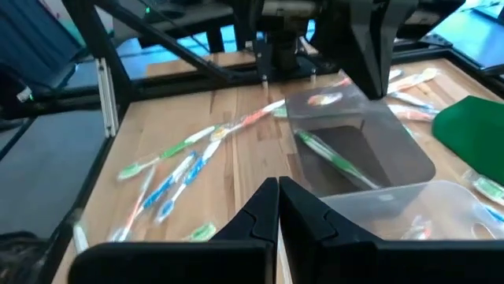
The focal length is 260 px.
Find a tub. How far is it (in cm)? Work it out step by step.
Location: (358, 146)
Endpoints: (295, 146), (406, 129)
Span in the image = sqrt((406 - 295)^2 + (146 - 129)^2) = 112 px
True span: about 15.8 cm
Distance from the camera = focal length * true span / span in the image = 260 * 15.8 / 112 = 36.7 cm
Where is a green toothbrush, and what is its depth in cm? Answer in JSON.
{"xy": [331, 158], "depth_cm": 38.1}
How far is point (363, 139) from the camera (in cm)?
41.3
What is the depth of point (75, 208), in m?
0.369
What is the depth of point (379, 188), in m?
0.330
